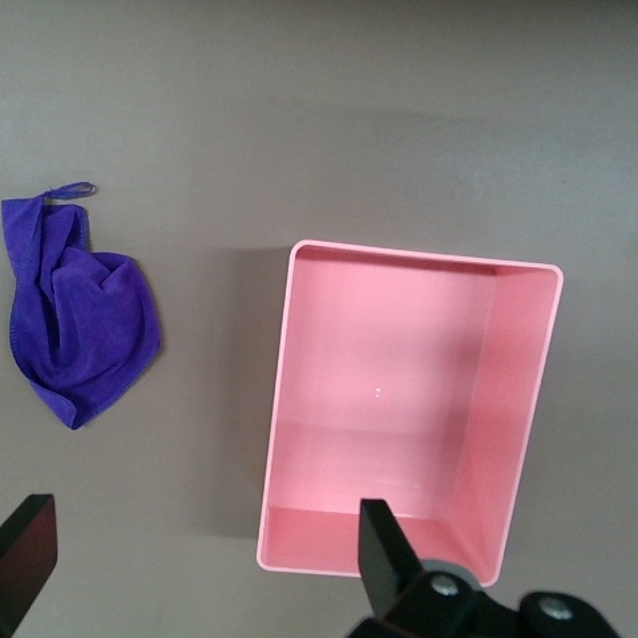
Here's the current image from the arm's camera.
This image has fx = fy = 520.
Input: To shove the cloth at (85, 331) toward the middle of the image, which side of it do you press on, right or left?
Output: left
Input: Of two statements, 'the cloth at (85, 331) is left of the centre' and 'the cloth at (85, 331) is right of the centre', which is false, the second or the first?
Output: the second
